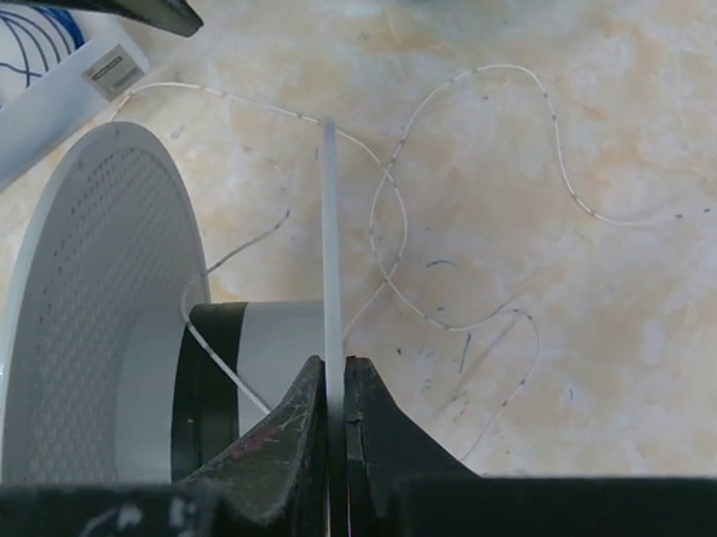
Question: Distance from the spot at pixel 171,254 to the spot at pixel 290,44 in cm? Number only.
Answer: 24.0

Question: Say the depth of the spot at pixel 352,207. (in cm) Number only.
Answer: 38.4

Question: Check whether the distance from the camera to the spot at pixel 153,336 exceeds 30cm. Return a boolean.
Answer: false

